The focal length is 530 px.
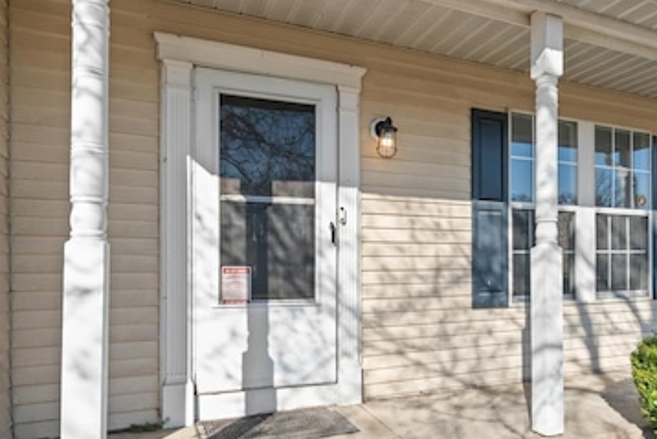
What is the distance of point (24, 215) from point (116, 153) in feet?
1.74

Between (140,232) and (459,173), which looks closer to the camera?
(140,232)

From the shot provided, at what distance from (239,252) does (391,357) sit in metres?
1.21

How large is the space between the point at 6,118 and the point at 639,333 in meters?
4.70

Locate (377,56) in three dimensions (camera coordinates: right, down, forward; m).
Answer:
(0.34, -1.08, 3.57)

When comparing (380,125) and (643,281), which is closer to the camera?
(380,125)

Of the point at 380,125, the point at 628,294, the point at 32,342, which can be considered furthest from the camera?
the point at 628,294

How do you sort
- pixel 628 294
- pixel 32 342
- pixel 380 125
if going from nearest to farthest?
1. pixel 32 342
2. pixel 380 125
3. pixel 628 294

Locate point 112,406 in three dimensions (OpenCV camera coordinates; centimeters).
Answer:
(-112, 100, 299)

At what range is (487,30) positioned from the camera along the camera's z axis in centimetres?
327

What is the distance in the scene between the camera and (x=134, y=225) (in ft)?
10.1

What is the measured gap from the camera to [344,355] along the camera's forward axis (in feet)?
10.9

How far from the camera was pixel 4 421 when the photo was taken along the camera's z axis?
8.98 ft

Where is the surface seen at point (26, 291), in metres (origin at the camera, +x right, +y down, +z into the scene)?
(-1.49, 0.37, 2.92)

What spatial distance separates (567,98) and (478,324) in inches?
77.7

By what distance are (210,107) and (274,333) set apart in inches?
53.5

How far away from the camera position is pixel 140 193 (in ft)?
10.2

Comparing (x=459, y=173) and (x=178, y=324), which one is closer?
(x=178, y=324)

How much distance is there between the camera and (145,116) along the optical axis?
123 inches

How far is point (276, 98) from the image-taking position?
10.9 feet

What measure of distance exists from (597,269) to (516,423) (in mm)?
1955

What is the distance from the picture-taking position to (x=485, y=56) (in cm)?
368

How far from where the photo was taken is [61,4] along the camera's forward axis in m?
3.02
